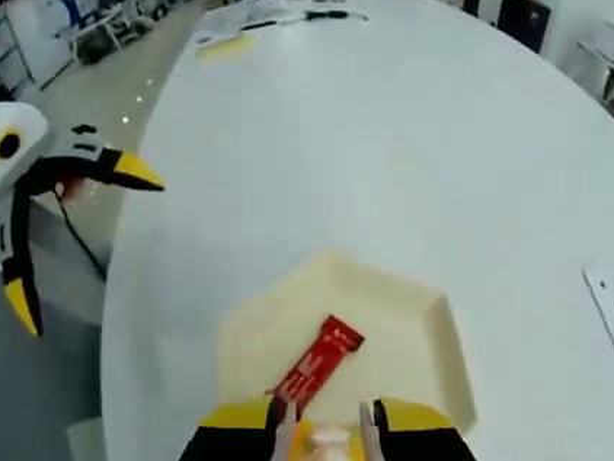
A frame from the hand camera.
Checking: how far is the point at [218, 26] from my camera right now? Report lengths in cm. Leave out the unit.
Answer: 91.4
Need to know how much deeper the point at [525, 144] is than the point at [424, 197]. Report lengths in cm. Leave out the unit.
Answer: 6.2
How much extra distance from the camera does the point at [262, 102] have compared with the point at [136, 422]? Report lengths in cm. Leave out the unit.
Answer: 29.1
